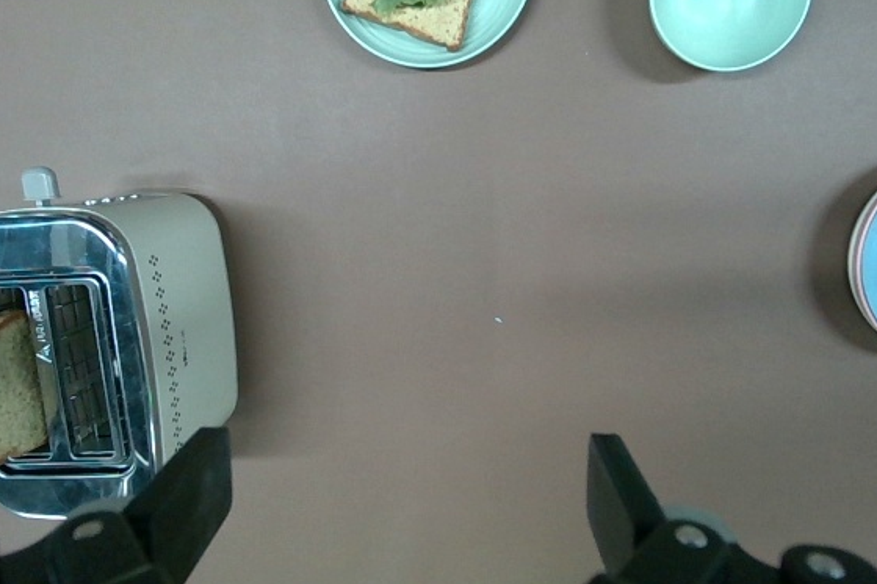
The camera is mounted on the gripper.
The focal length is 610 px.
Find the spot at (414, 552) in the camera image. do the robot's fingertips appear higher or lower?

Higher.

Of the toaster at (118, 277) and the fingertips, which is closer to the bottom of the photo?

The fingertips.

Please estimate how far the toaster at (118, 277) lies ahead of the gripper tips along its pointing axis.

28.3 cm.

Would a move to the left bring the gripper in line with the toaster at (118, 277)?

Yep.

